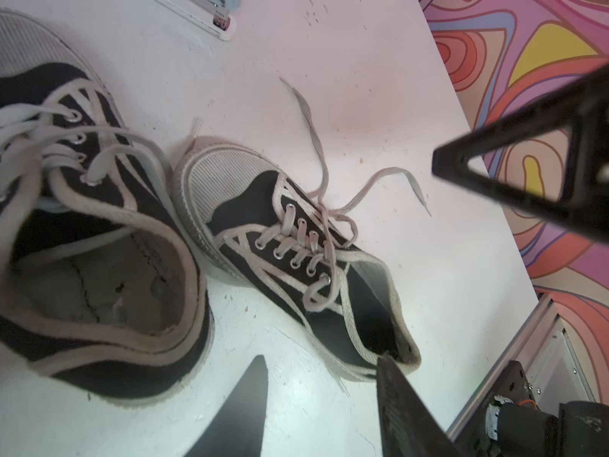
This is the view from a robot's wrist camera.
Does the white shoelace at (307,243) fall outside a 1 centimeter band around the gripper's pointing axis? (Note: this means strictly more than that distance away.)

yes

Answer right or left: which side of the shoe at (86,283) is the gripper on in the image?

right

